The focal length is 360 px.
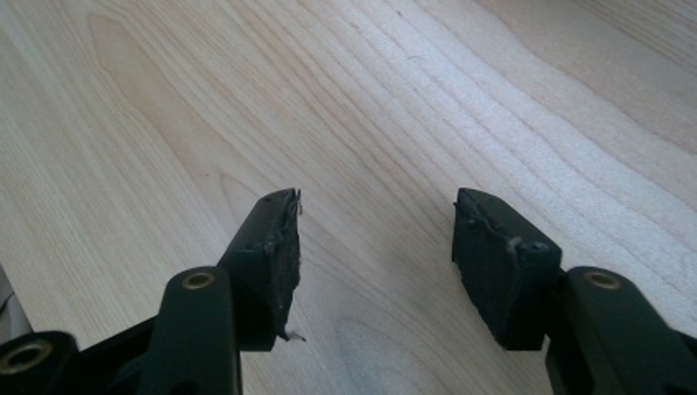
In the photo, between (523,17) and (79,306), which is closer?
(523,17)

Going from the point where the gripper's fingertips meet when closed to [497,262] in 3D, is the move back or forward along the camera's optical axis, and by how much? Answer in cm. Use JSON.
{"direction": "back", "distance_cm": 3.8}

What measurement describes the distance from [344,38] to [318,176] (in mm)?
55

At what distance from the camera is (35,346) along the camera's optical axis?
0.179 feet

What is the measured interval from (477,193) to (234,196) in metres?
0.097

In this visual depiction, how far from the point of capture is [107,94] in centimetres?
17.8

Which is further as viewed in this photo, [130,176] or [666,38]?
[130,176]

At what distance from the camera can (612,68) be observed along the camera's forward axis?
0.358 feet

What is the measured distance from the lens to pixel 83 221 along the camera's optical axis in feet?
0.569

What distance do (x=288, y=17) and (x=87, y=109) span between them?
0.117 meters

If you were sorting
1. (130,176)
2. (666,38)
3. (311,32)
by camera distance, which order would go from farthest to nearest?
(130,176) > (311,32) > (666,38)

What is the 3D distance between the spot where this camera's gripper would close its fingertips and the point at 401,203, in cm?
1.7

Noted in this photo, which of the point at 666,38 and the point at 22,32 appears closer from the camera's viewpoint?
the point at 666,38

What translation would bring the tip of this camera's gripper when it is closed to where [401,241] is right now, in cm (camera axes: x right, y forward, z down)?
(1.0, 1.1, 0.9)

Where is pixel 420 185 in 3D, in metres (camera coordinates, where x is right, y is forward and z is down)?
(0.025, 0.124, -0.004)

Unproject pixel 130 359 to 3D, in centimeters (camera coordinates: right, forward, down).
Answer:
(-3.9, 6.4, 2.9)

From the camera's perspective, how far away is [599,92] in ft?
0.360

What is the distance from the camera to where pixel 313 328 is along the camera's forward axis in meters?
0.130

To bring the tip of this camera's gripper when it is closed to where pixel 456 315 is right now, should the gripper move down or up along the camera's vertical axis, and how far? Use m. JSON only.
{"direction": "down", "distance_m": 0.032}

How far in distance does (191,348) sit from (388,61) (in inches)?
4.52

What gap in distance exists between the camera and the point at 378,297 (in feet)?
0.406

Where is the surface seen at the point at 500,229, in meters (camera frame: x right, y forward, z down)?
(0.032, 0.074, 0.007)

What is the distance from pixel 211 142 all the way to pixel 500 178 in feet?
0.382

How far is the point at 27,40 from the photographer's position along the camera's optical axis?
0.667 feet

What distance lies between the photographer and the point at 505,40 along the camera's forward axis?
12.0 centimetres

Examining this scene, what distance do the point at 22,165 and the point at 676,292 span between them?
28.7 cm

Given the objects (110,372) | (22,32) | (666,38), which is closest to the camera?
(110,372)
